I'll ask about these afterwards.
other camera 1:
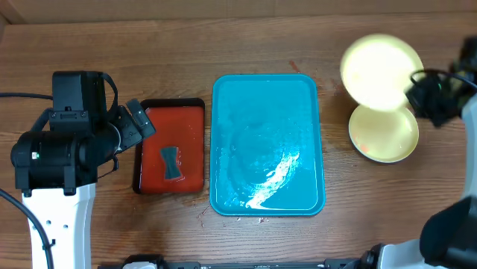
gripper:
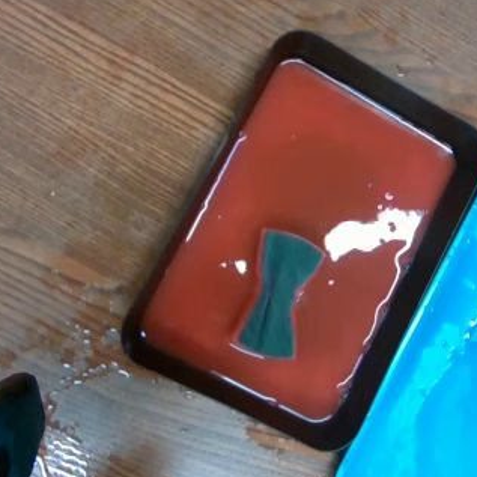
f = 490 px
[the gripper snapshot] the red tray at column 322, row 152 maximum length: 29.3 cm
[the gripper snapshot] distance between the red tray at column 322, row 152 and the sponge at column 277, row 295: 12.0 cm
